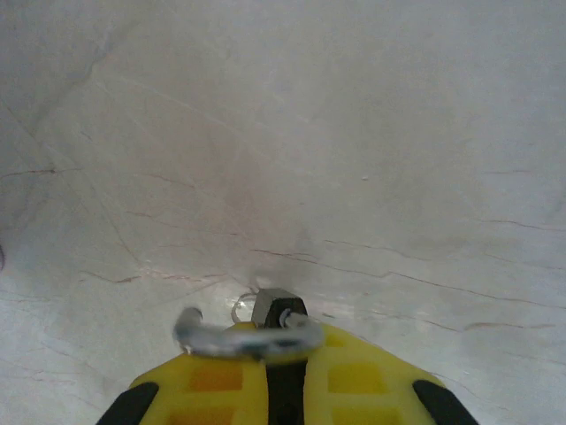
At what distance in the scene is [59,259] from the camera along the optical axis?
153mm

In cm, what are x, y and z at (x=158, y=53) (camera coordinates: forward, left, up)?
(11.9, 4.1, 5.5)

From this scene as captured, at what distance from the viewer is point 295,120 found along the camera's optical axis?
0.380ft

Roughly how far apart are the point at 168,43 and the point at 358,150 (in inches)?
2.90

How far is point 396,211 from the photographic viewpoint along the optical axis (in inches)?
4.62

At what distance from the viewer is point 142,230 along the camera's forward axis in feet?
0.46

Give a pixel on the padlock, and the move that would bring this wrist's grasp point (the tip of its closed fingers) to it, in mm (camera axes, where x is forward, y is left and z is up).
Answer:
(252, 339), offset (-13, 8, 6)

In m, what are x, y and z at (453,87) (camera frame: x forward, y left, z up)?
(0.104, -0.053, 0.038)

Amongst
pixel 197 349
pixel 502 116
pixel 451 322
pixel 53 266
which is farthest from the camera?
pixel 53 266

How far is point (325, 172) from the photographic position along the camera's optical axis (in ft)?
0.39

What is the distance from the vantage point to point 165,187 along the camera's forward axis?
0.434ft

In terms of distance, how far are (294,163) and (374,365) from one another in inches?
2.79

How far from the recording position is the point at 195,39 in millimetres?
115

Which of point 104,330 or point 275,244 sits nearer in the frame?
point 275,244

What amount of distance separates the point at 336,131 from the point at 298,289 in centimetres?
6.0

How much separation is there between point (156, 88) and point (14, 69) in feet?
0.19

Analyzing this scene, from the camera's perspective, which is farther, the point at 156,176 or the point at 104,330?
the point at 104,330

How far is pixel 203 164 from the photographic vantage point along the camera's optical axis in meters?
0.13
